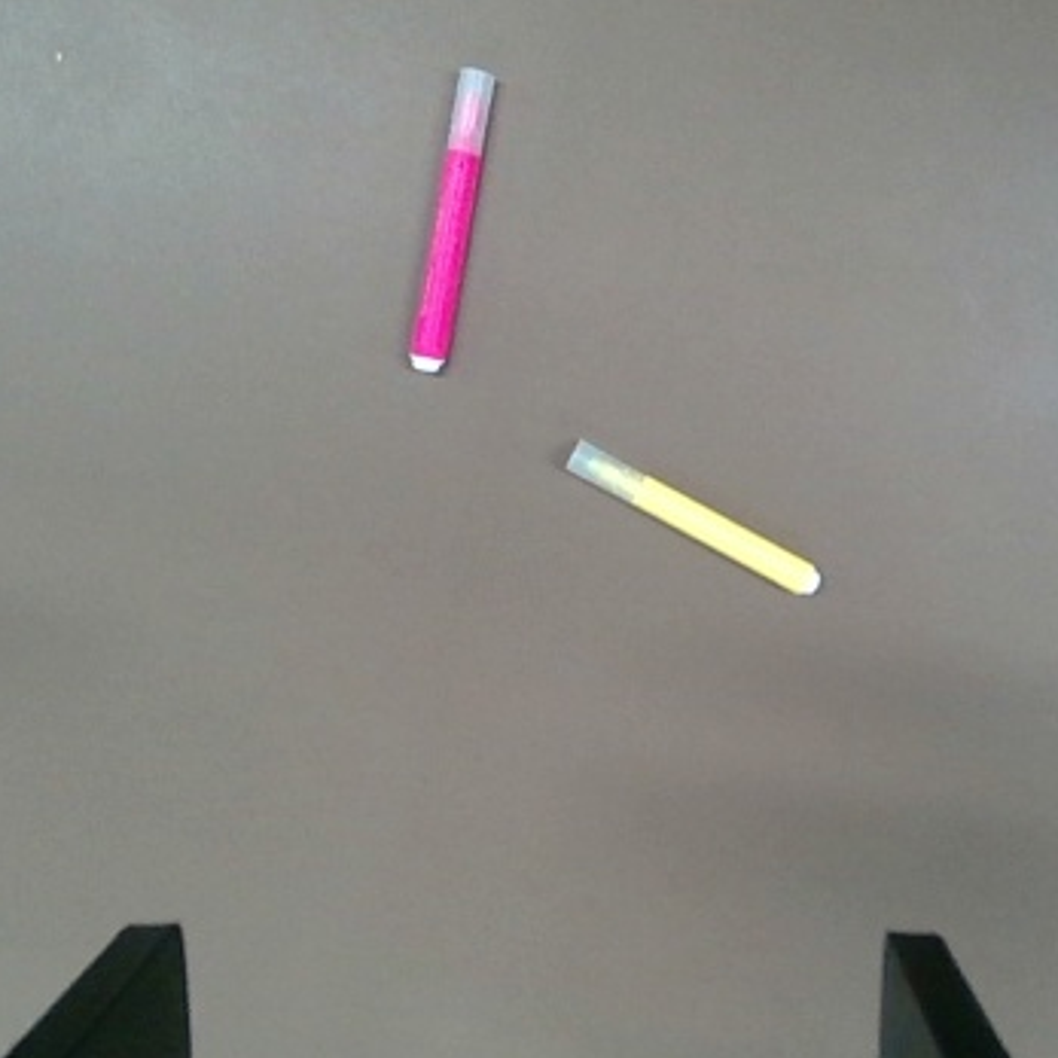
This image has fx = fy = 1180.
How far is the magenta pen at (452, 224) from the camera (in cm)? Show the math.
True size ≈ 13.3 cm
Endpoints: (426, 369), (480, 72)
Size in the image = √((480 − 426)² + (369 − 72)²) = 302 px
Distance = focal length × true size / size in the image = 1180 × 13.3 / 302 = 52.0 cm
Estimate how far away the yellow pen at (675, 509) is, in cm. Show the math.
True size ≈ 13.5 cm
Endpoints: (571, 453), (818, 586)
Size in the image = √((818 − 571)² + (586 − 453)²) = 281 px
Distance = focal length × true size / size in the image = 1180 × 13.5 / 281 = 56.7 cm
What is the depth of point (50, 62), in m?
0.510
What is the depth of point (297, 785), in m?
0.575
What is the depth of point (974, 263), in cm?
54.9
